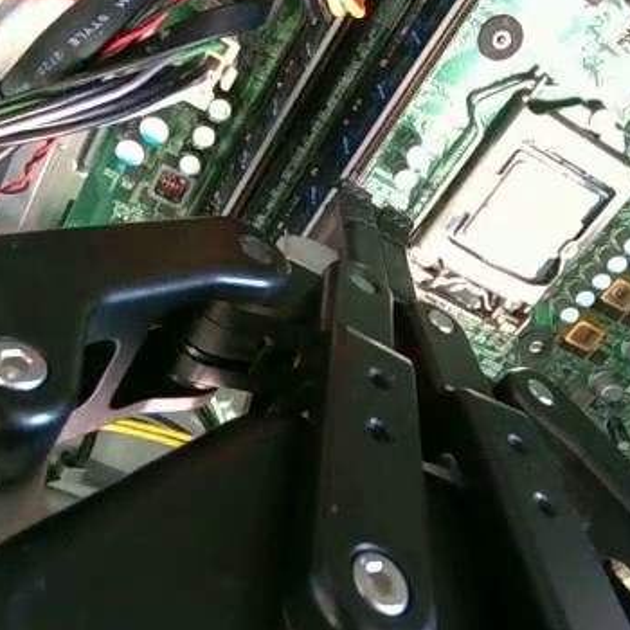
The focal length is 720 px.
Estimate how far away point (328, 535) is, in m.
0.065
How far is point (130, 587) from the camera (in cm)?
5.9
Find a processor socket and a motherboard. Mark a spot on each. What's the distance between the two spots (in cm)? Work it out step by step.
Processor socket: pixel (544, 188), depth ~ 20.6 cm
Motherboard: pixel (607, 89), depth ~ 19.6 cm
Difference across the image ~ 3.0 cm
Depth difference = 20.6 - 19.6 = 1.0 cm
Straight-line distance = sqrt(difference across the image**2 + depth difference**2) = sqrt(3.0**2 + 1.0**2) = 3.2 cm
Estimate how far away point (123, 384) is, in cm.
10.8
